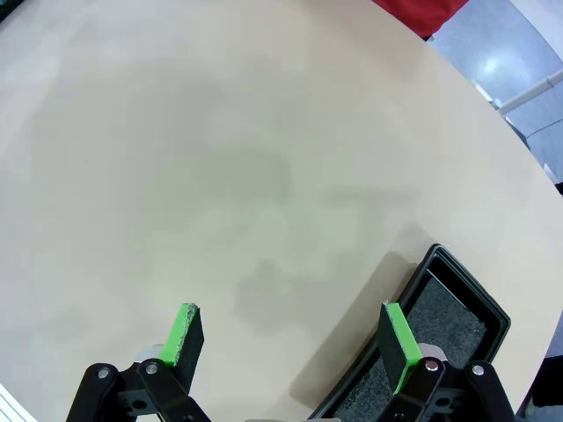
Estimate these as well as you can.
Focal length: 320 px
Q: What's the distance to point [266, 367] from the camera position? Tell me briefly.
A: Estimated at 23.9 centimeters.
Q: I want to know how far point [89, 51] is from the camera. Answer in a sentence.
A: It's roughly 25.1 centimeters from the lens.
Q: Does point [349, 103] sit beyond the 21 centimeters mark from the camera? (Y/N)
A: Y
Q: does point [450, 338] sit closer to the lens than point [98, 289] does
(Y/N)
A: N
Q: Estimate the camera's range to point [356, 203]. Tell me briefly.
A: Roughly 27.1 centimeters from the viewpoint.
